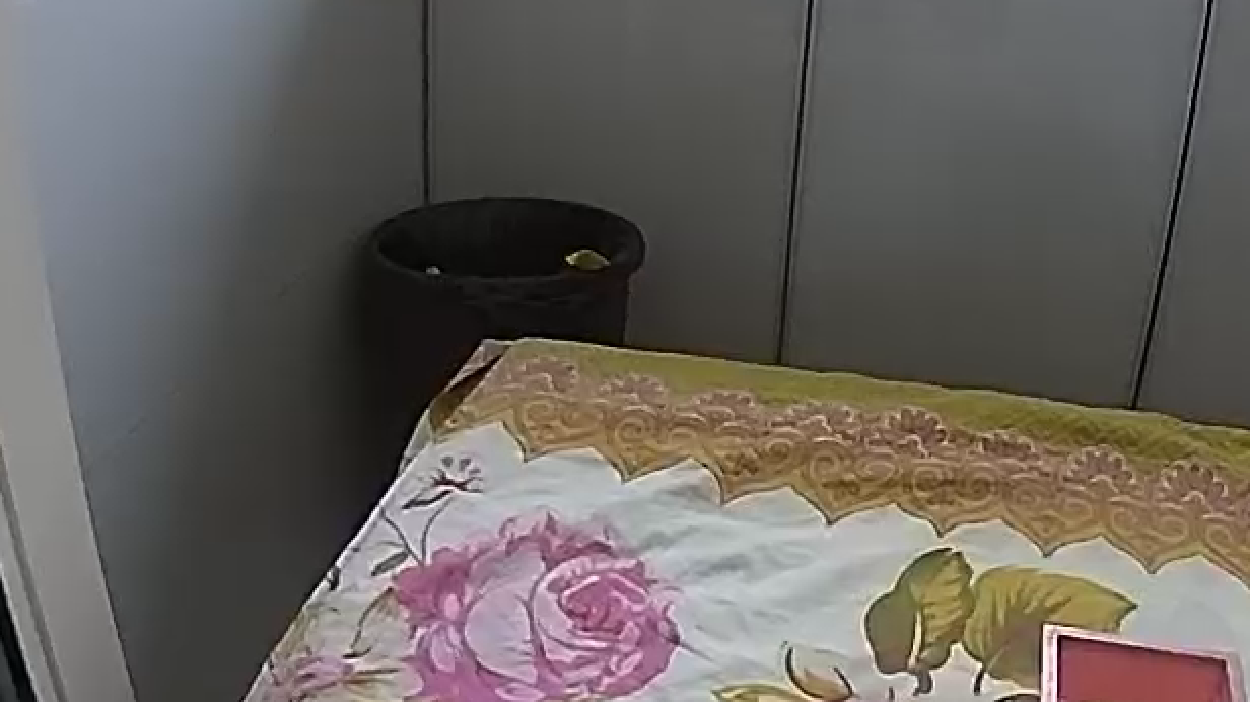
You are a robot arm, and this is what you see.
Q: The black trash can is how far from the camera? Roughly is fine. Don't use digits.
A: Forty inches
